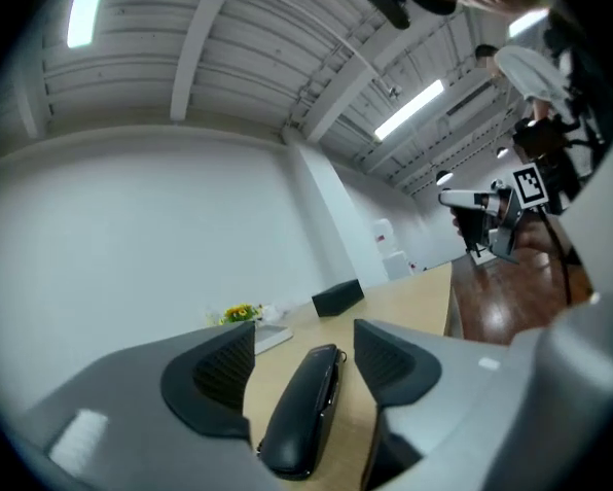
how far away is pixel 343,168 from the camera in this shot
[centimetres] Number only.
238.1
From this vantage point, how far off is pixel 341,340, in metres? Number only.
0.330
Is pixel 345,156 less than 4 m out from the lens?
Yes
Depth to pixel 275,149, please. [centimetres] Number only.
165.8
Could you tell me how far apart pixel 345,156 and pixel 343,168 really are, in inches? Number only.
15.8
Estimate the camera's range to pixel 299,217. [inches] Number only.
58.9
